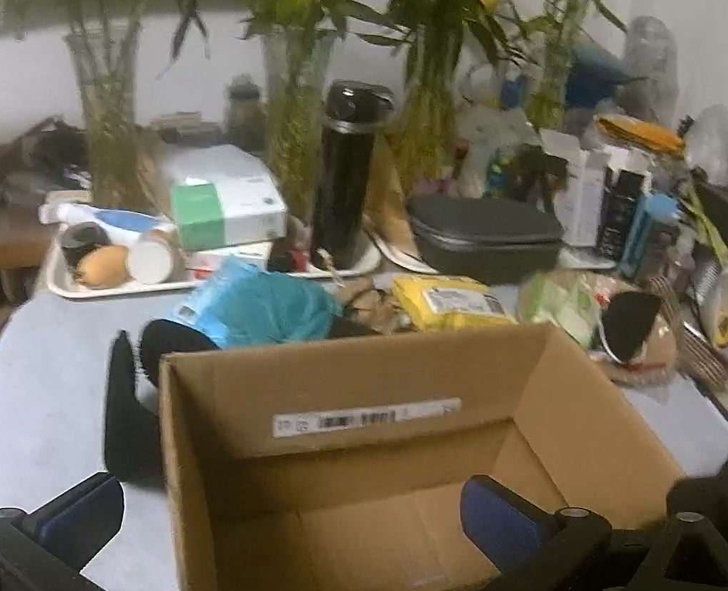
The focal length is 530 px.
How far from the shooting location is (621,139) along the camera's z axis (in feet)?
2.92

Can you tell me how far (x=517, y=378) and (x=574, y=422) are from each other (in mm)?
54

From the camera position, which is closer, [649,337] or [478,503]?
[478,503]

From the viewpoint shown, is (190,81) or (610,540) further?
(190,81)

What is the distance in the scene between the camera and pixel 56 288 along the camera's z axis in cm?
55.1

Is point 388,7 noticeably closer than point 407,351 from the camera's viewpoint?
No

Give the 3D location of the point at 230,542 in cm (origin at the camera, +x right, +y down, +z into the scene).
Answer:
(-9.4, 17.8, 34.2)

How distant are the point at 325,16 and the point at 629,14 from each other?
1.19 metres

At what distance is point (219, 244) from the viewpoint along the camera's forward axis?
62.3 centimetres

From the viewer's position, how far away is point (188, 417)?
11.28 inches

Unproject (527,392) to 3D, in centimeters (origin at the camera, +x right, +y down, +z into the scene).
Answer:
(12.3, 6.9, 37.3)

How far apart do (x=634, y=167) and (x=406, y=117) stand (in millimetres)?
375

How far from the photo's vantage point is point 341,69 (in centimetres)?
120.2

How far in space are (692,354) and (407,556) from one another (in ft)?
1.68

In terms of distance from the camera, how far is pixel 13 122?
3.290 ft

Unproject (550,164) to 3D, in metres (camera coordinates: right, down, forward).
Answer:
(0.300, -0.212, 0.788)

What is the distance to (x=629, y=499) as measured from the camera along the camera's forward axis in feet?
0.91

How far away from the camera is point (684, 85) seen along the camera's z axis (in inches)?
50.13

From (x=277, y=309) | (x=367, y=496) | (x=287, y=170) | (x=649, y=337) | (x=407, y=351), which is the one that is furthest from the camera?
(x=287, y=170)

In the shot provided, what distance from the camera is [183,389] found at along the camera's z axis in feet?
0.91

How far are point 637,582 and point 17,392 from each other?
20.95 inches

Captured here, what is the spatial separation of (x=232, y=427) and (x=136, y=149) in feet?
1.76

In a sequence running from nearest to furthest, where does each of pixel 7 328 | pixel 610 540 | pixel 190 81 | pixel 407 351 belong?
pixel 610 540, pixel 407 351, pixel 7 328, pixel 190 81
